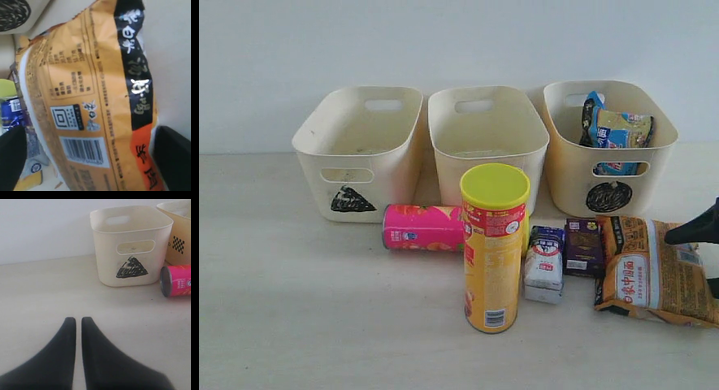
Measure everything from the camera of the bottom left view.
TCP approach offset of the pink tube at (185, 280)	24.6 cm
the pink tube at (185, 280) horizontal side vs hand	right
